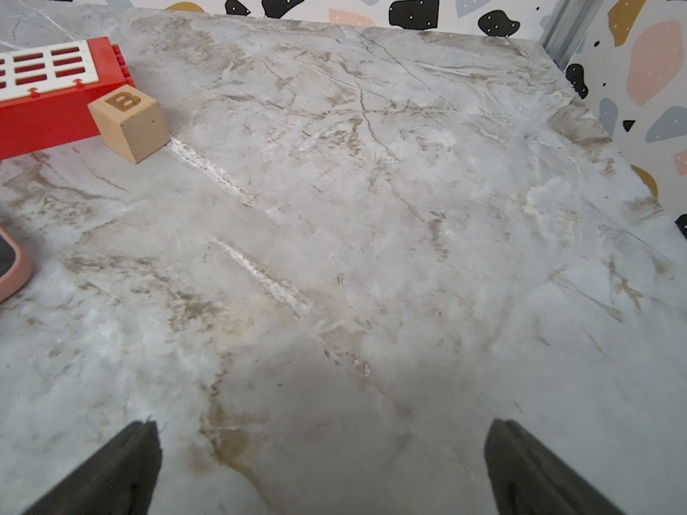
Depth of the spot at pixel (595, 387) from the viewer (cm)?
17.5
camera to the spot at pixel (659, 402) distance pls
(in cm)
17.5
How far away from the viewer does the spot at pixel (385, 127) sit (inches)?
10.6
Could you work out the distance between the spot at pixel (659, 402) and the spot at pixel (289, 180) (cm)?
21.9
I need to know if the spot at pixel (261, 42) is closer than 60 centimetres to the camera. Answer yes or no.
Yes
